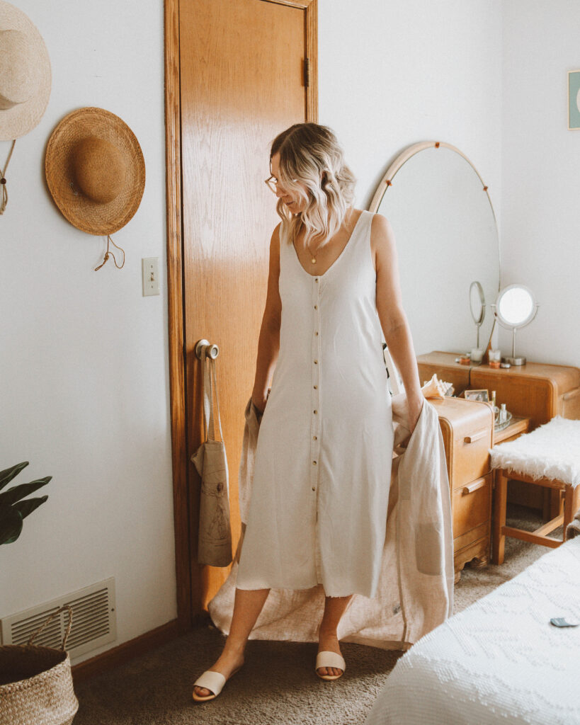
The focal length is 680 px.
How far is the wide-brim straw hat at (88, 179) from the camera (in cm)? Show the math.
Opposite edges: (94, 107), (94, 234)
True size ≈ 33.4 cm
Size in the image = 234 − 107 = 127 px
Distance = focal length × true size / size in the image = 680 × 33.4 / 127 = 178.8 cm
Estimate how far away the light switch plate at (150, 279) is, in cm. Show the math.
Opposite edges: (150, 257), (151, 296)
True size ≈ 11.3 cm
Size in the image = √((151 − 150)² + (296 − 257)²) = 39 px
Distance = focal length × true size / size in the image = 680 × 11.3 / 39 = 197.0 cm
